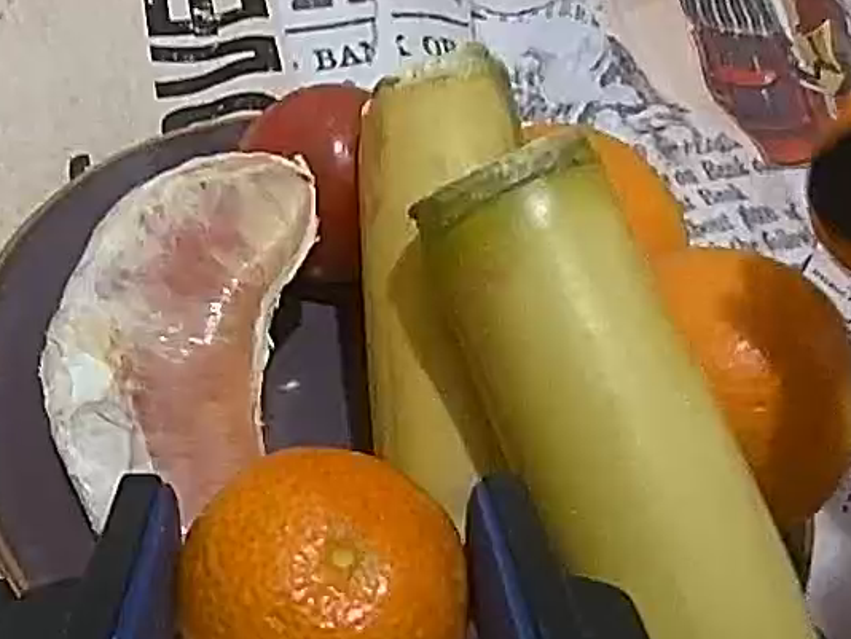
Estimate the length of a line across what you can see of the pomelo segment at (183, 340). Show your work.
True size ≈ 4.4 cm
Edge pixels: (57, 309), (264, 360)
Size in the image = √((264 - 57)² + (360 - 309)²) = 213 px
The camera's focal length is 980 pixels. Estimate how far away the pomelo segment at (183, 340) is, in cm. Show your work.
Depth = focal length × true size / size in the image = 980 × 4.4 / 213 = 20.2 cm
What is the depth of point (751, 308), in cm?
17.6
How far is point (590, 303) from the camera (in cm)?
15.1
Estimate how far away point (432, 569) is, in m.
0.110
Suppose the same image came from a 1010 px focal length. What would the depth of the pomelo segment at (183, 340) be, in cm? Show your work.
Depth = focal length × true size / size in the image = 1010 × 4.4 / 213 = 20.9 cm
